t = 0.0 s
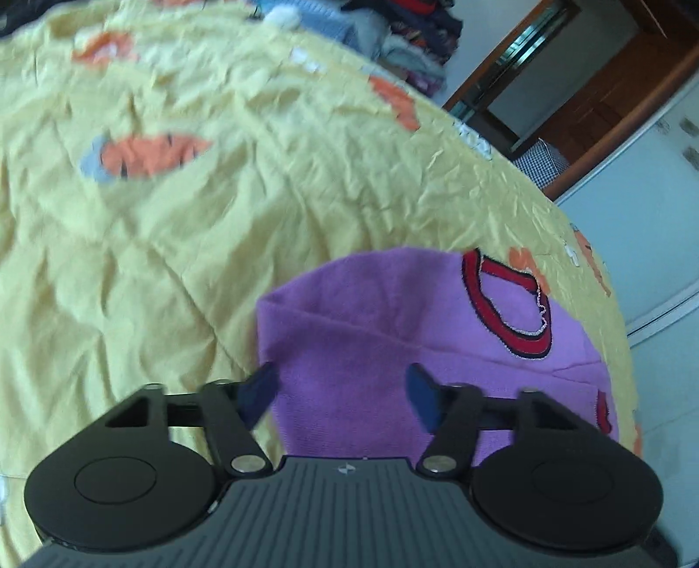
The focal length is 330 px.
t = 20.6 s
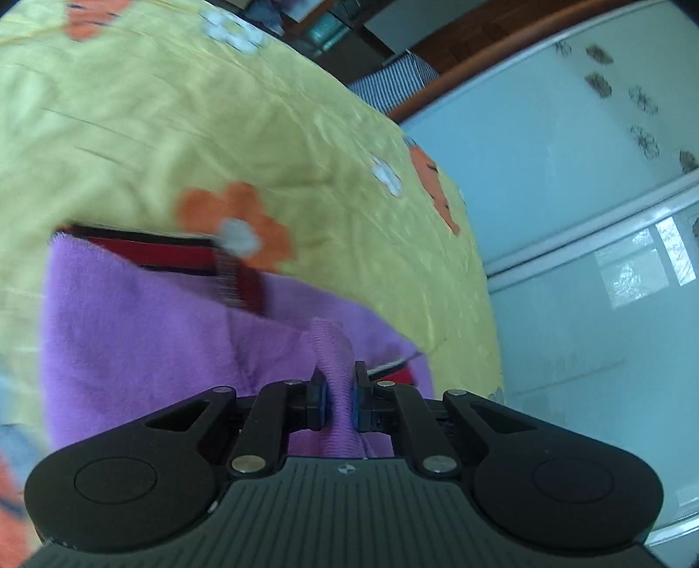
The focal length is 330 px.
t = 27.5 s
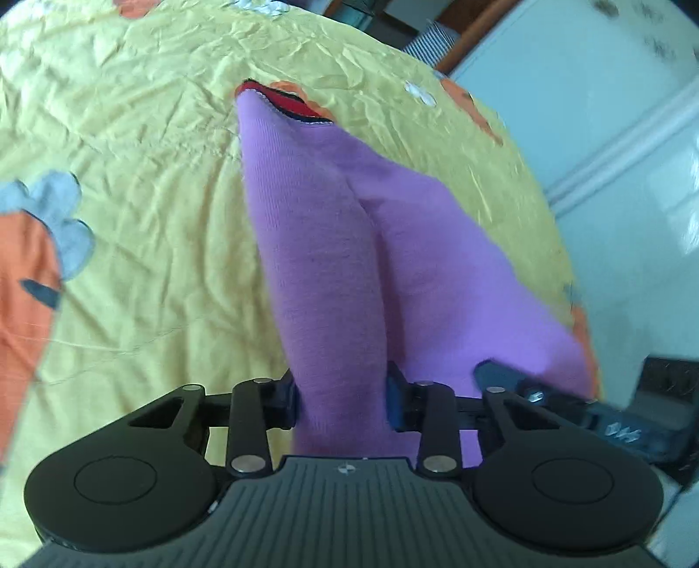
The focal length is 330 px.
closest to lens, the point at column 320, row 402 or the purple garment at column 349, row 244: the point at column 320, row 402
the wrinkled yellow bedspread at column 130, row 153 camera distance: 169 mm
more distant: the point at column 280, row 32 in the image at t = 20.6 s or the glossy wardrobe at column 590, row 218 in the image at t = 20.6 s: the point at column 280, row 32 in the image at t = 20.6 s
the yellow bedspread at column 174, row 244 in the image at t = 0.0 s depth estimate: 165 mm
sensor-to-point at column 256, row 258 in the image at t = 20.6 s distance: 229 mm
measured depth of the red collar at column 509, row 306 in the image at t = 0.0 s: 300 mm
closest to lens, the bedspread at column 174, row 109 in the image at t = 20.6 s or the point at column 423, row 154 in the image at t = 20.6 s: the bedspread at column 174, row 109 in the image at t = 20.6 s
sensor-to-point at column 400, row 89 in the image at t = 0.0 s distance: 473 mm
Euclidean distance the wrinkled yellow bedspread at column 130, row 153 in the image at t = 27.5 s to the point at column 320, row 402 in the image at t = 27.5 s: 197 mm
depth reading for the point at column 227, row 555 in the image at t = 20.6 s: 37 mm
